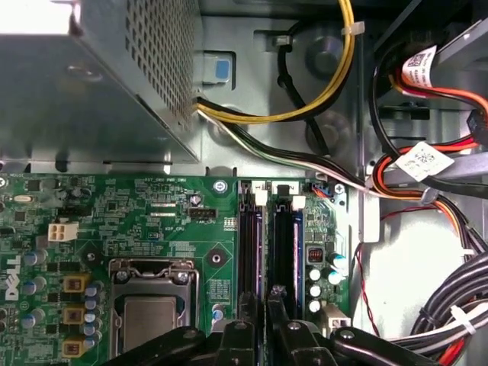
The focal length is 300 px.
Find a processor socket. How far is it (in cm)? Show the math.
Position in the image: (149, 313)
Endpoints: (123, 323), (176, 324)
Span in pixels = √((176 − 123)² + (324 − 323)²) = 53 px
Actual span ≈ 3.0 cm
Distance from the camera = focal length × actual span ÷ span in pixels = 300 × 3.0 ÷ 53 = 17.0 cm
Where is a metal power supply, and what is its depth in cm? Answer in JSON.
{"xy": [92, 85], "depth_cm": 6.3}
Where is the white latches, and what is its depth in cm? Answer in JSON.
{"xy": [259, 197], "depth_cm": 16.8}
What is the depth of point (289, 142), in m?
0.20
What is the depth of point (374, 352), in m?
0.09
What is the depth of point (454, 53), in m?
0.12
